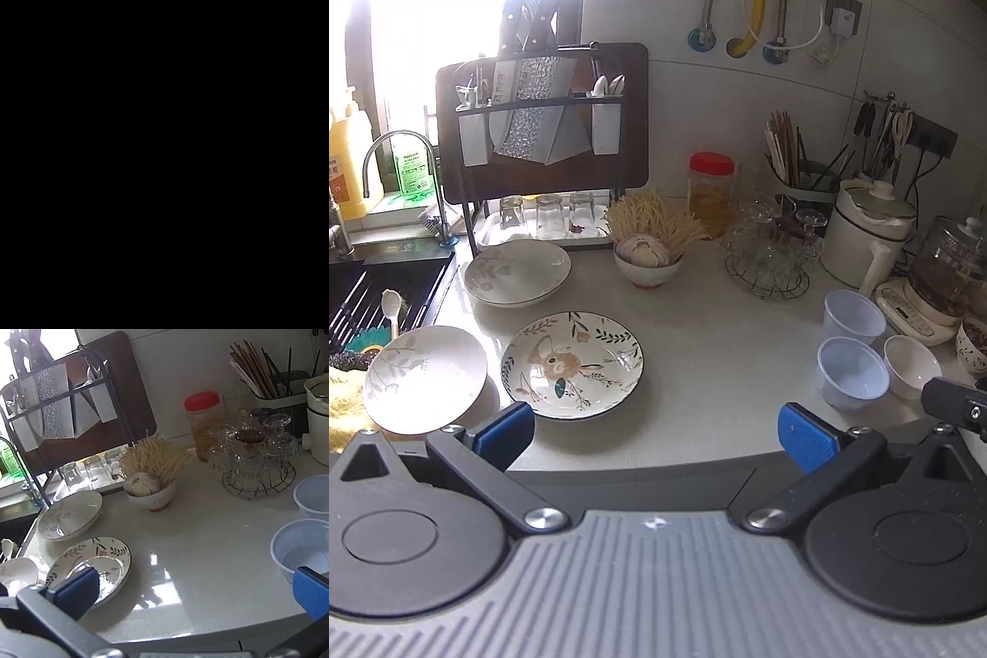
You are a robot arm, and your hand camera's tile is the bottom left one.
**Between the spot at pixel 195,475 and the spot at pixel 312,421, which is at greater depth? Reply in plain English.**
The spot at pixel 195,475 is farther.

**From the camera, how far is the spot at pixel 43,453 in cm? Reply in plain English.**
It's roughly 82.2 centimeters from the lens.

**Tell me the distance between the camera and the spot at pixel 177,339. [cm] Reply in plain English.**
It's 72.0 centimeters away.

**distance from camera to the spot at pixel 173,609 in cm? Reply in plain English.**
Somewhere near 44.7 centimeters.

